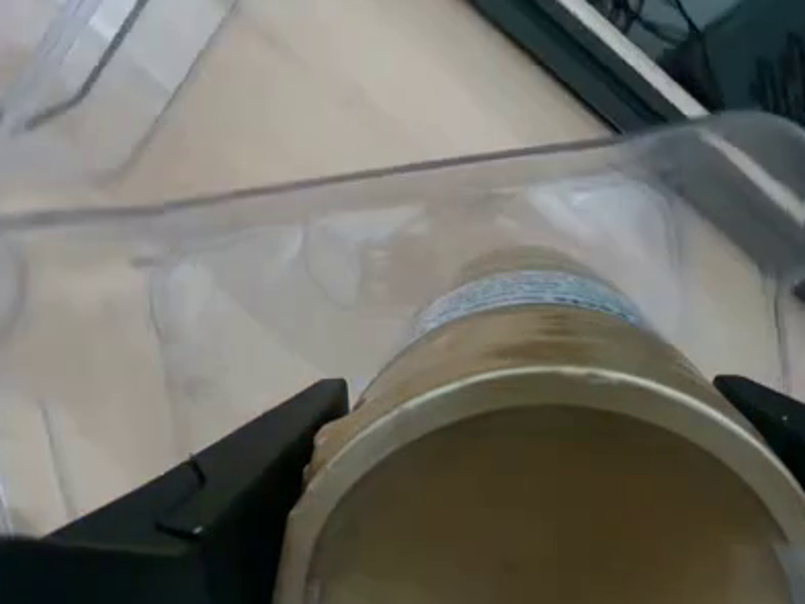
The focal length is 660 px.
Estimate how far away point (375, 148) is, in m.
0.282
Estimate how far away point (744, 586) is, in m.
0.073
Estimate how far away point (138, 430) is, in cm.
29.6
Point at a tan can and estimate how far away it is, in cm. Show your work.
Pixel: (552, 508)
Opposite edges: (314, 453), (771, 453)
Size in the image = 771 - 314 = 457 px
Real size ~ 4.8 cm
Depth = focal length * real size / size in the image = 660 * 4.8 / 457 = 6.9 cm
